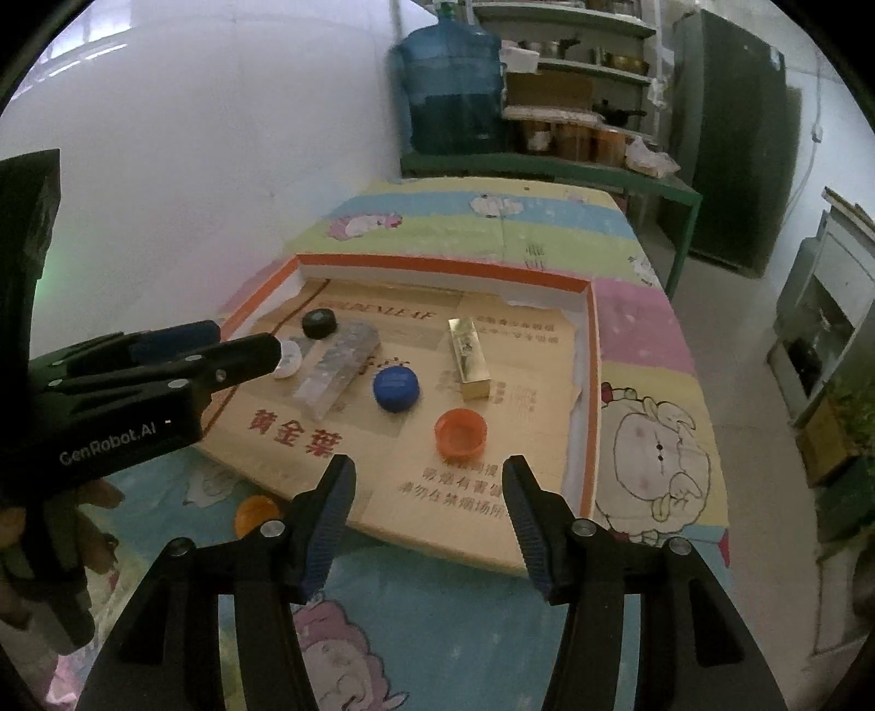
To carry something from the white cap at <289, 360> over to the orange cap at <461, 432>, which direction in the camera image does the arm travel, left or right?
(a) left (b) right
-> (b)
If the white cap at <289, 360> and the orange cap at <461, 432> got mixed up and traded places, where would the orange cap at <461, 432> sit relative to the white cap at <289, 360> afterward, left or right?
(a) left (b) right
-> (a)
